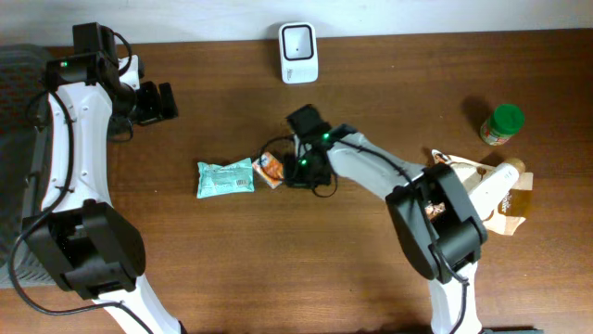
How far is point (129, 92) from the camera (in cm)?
68.4
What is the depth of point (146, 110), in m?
0.736
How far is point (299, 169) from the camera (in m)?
0.840
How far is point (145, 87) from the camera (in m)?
0.741
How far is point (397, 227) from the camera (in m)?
0.533
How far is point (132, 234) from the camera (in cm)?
52.8
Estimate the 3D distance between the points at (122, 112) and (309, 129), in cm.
31.5
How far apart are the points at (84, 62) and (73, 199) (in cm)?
19.9
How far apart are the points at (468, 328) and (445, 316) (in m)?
0.053
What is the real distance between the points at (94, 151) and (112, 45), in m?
0.230
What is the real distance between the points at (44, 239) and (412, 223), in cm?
41.6
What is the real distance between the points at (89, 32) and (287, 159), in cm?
41.2
